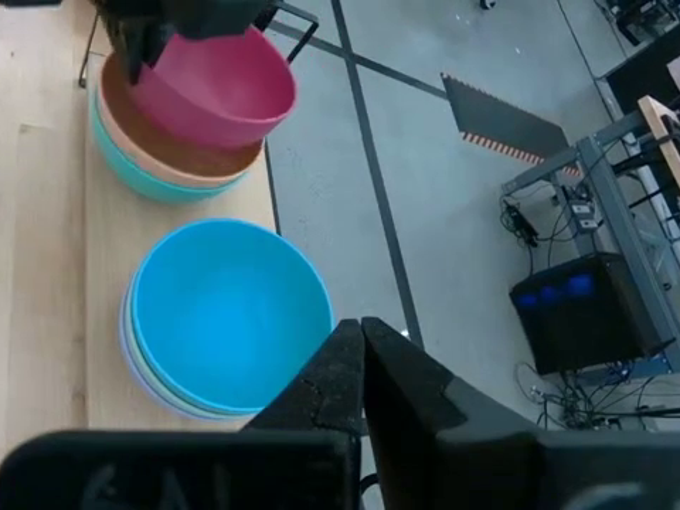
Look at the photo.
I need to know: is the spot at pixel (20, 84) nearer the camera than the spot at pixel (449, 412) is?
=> no
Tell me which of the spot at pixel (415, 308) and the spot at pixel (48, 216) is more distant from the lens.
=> Looks like the spot at pixel (415, 308).
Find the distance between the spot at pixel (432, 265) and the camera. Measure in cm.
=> That's 207cm.
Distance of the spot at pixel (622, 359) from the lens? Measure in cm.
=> 195cm.
